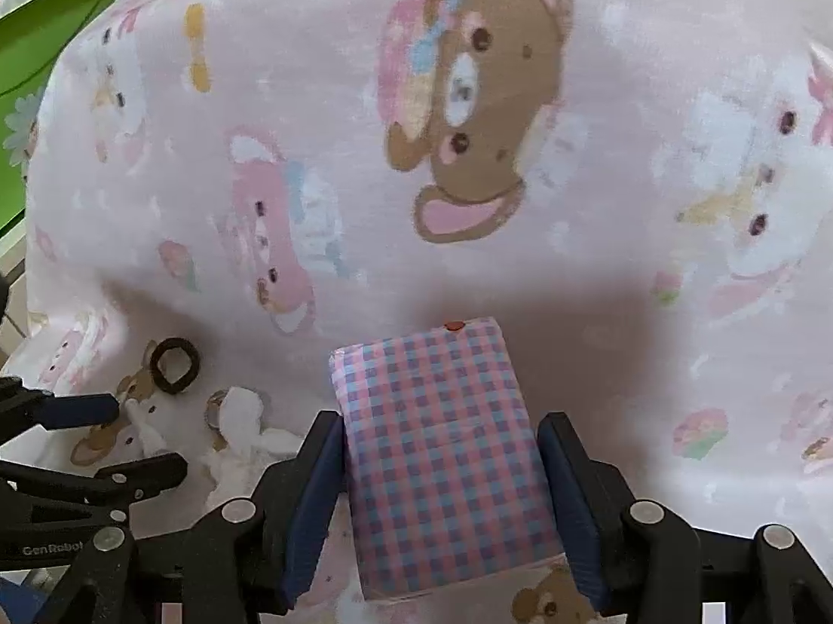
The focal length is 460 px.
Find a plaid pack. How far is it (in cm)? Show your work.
Position in the image: (445, 470)
Edges: (346, 478), (533, 435)
Apparent size = √((533 − 346)² + (478 − 435)²) = 192 px
Real size ≈ 4.8 cm
Distance = focal length × real size ÷ apparent size = 460 × 4.8 ÷ 192 = 11.5 cm
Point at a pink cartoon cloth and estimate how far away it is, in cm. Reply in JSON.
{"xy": [420, 65], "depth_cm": 11.4}
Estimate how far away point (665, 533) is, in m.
0.07
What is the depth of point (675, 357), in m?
0.15
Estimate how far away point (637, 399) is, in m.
0.17
